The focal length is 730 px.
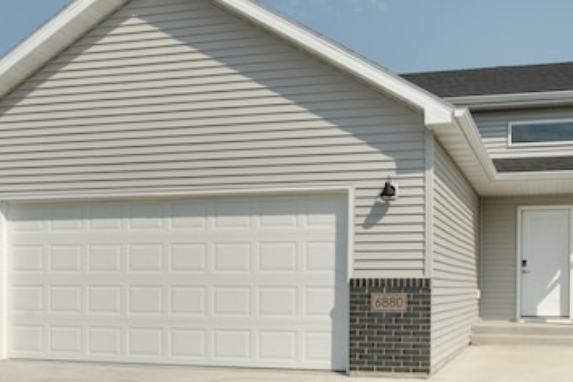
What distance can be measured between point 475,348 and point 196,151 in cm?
629

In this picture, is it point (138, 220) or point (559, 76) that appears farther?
point (559, 76)

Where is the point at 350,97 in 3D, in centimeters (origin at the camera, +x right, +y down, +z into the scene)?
(80, -118, 920)

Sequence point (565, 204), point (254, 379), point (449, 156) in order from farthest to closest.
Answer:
point (565, 204), point (449, 156), point (254, 379)

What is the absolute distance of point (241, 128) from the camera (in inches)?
377

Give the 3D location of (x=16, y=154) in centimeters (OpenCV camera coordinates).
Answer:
(-392, -53, 1046)

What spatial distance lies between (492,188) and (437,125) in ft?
19.8

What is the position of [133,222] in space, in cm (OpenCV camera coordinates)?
(-213, 44, 1009)

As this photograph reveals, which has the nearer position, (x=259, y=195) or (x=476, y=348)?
(x=259, y=195)

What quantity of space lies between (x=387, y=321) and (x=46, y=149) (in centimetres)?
535

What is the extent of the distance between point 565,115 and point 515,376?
843 centimetres

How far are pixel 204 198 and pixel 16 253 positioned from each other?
3.04 metres

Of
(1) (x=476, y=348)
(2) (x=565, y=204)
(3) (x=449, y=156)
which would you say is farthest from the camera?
(2) (x=565, y=204)

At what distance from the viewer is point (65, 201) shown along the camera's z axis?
10.4m

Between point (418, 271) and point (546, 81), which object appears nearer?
point (418, 271)

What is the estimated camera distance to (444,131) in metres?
9.09

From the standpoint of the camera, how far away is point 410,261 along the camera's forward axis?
8.98 m

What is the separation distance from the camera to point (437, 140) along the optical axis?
944 centimetres

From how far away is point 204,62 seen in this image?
384 inches

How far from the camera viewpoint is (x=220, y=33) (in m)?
9.69

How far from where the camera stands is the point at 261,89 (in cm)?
951

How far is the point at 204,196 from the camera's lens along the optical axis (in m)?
9.75

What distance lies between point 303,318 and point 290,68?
3.20 metres
